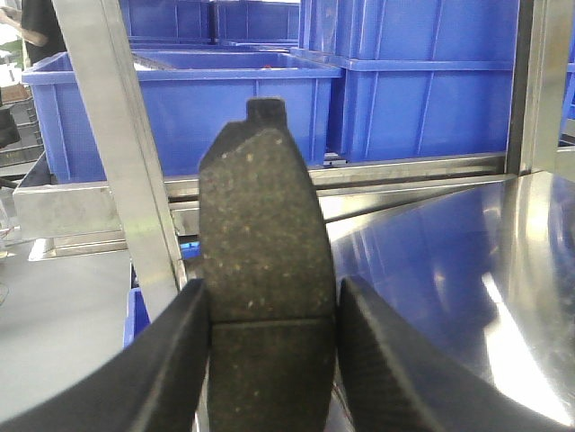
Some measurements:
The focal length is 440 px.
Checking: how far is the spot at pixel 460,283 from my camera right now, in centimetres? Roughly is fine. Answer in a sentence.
In this image, the depth of the spot at pixel 460,283 is roughly 49 centimetres.
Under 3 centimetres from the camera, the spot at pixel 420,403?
No
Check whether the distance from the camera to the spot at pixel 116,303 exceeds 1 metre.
Yes
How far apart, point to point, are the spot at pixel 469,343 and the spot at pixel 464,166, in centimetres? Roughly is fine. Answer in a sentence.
The estimated distance from the spot at pixel 464,166 to the spot at pixel 469,343 is 43 centimetres.
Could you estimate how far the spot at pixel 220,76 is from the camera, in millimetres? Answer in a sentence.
Looking through the camera, the spot at pixel 220,76 is about 665 millimetres away.
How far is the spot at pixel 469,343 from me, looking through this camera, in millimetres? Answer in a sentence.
The spot at pixel 469,343 lies at roughly 402 millimetres from the camera.
